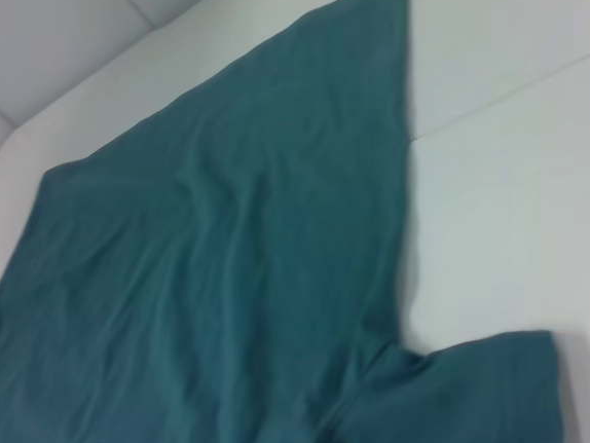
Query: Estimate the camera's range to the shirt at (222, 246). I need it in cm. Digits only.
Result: 46.0
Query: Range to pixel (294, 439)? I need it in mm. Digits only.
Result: 298
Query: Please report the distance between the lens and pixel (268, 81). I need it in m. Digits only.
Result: 0.607
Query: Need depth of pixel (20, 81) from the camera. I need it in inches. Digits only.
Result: 45.1
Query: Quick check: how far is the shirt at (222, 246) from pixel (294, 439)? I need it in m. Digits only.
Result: 0.190
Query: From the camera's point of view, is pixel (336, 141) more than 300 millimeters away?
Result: Yes.
